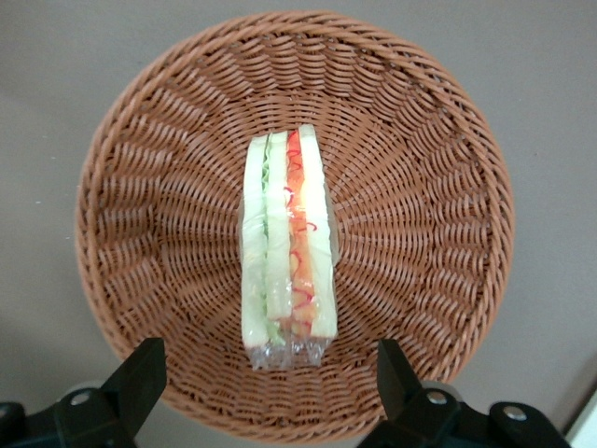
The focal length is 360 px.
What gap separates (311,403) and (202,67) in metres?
0.251

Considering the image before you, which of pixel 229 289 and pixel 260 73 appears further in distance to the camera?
pixel 229 289

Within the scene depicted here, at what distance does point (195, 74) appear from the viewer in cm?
23.8

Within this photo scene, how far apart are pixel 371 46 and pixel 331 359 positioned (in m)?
0.231

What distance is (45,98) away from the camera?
283 millimetres

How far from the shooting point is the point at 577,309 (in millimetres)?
306

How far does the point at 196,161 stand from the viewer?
276 millimetres

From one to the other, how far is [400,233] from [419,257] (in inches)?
0.95

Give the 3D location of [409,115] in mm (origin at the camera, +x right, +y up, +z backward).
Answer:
(76, 80, -254)

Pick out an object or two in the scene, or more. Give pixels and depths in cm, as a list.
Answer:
- basket [438,233]: 27.8 cm
- sandwich [286,246]: 19.0 cm

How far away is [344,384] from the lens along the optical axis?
0.911ft

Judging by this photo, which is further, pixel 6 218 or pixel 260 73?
pixel 6 218

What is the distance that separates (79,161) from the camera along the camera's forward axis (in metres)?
0.289

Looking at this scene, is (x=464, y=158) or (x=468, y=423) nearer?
(x=468, y=423)

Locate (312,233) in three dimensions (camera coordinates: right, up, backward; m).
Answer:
(0.006, -0.003, -0.196)

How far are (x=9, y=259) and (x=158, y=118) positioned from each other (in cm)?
18.3

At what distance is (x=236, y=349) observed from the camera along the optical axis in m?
0.296

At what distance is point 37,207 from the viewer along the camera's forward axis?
0.964 feet
